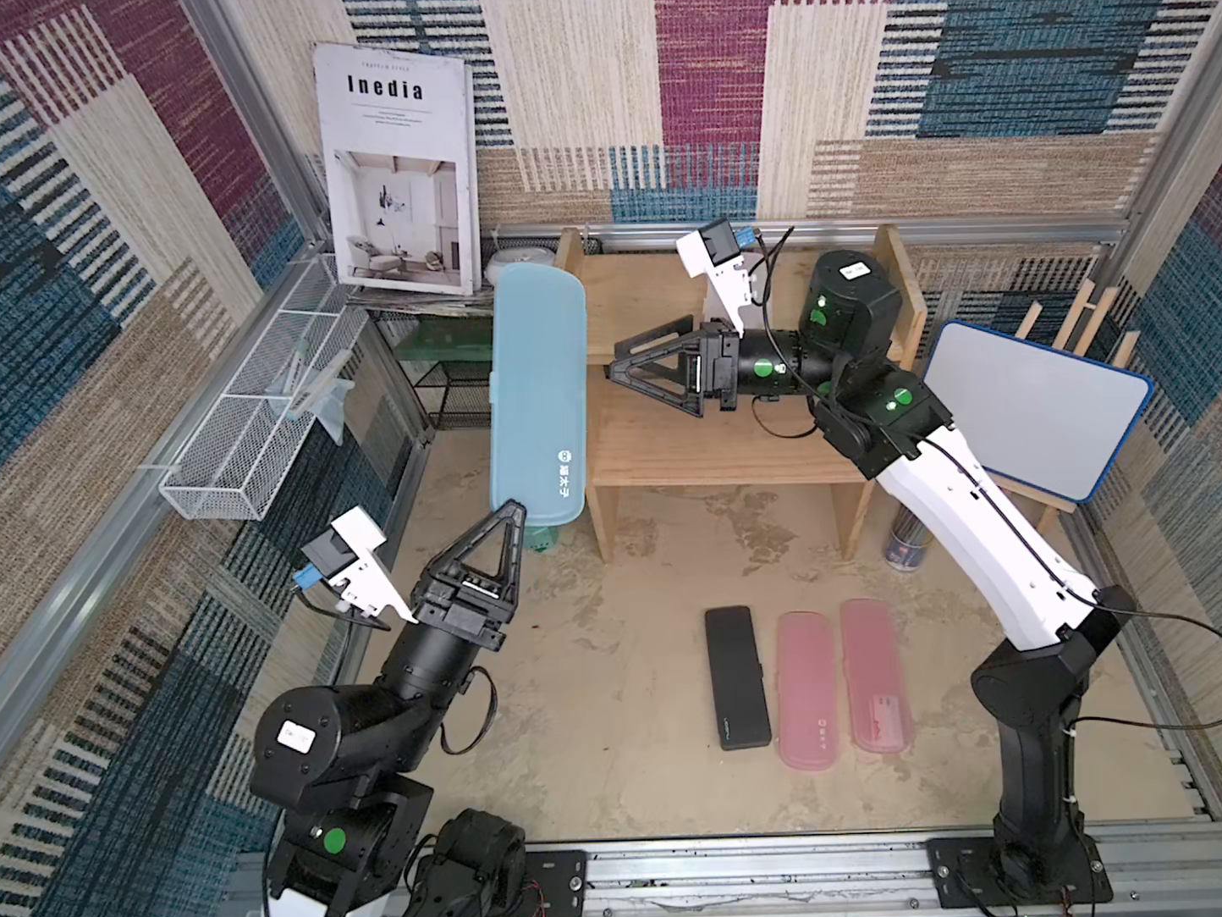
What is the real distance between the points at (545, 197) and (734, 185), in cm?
27.3
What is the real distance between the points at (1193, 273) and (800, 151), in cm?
55.4
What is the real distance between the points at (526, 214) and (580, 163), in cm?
11.6
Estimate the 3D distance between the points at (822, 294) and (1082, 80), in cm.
63.9
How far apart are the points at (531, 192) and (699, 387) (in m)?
0.595
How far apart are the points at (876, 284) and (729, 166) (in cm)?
51.8
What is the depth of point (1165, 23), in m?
0.774
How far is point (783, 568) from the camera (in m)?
1.026
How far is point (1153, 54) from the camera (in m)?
0.801
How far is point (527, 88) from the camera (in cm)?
81.1
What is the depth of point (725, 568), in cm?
102.9
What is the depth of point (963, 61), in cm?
79.9
